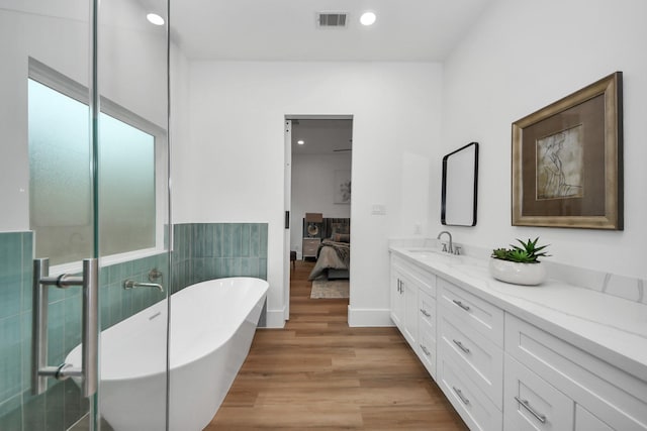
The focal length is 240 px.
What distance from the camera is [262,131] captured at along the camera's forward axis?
2539 mm

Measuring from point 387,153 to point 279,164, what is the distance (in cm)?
115

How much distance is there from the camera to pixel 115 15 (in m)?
0.83

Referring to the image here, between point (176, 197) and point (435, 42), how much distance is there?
2.84 m

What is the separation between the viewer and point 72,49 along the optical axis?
2.45 ft

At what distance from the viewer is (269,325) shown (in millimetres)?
2504

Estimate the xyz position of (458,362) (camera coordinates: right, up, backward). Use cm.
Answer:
(73, -80, -131)

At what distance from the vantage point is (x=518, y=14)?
1.57 metres

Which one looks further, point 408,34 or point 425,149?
point 425,149

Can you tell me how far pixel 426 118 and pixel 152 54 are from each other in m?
2.43

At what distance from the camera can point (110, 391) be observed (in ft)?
2.58

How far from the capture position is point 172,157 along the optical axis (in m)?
2.22

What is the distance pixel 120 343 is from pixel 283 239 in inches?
70.3

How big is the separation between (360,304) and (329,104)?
84.2 inches

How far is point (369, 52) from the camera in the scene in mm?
2393

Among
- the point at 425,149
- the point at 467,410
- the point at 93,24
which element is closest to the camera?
the point at 93,24

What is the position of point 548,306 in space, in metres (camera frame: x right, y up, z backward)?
(0.83, -0.33, -0.89)

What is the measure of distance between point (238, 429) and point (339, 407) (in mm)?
593

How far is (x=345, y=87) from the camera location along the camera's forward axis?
2.54 meters

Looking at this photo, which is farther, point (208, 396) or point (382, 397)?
point (382, 397)

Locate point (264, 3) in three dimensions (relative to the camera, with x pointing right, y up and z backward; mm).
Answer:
(-454, 1629, -1850)

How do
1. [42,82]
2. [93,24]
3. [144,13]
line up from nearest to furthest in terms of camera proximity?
[93,24], [42,82], [144,13]

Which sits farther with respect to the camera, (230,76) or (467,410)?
(230,76)
